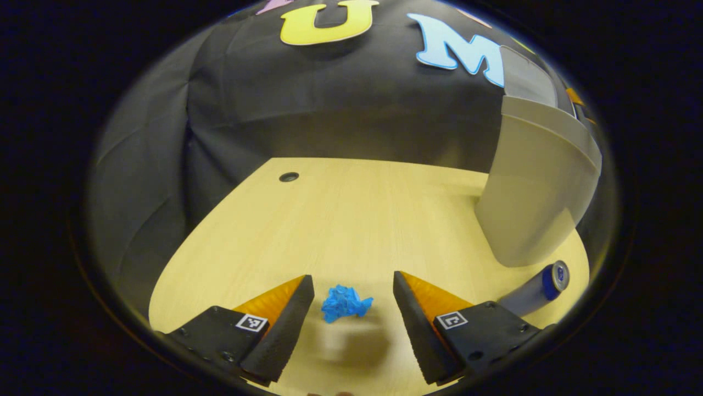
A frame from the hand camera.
Depth estimate for the wooden desktop at pixel (352, 214), please. I need it in mm. Roughly is fine. Reply in plain English. Answer: Close to 315 millimeters.
What distance is point (254, 124) from the camera at (mm)? Roughly is fine. Reply in plain English. Answer: 460 millimeters from the camera.
Please compute the straight-line distance between point (310, 319) and point (268, 127). I need it in mm. Roughly is fine. Reply in plain English. Answer: Somewhere around 569 millimeters.
how far the wooden desktop at pixel (352, 214) from point (254, 124)
I need it in mm. Roughly is fine. Reply in plain English. Answer: approx 476 millimeters
Point (434, 307) or point (353, 181), which one's closer? Reply in plain English. Answer: That's point (434, 307).
How far is point (268, 127) beyond point (378, 191) as seen from the camera (mm)? Roughly is fine. Reply in plain English. Answer: Estimated 90 millimeters.
Check whether the distance from the camera to point (310, 319) exceeds 80 millimeters. Answer: Yep.
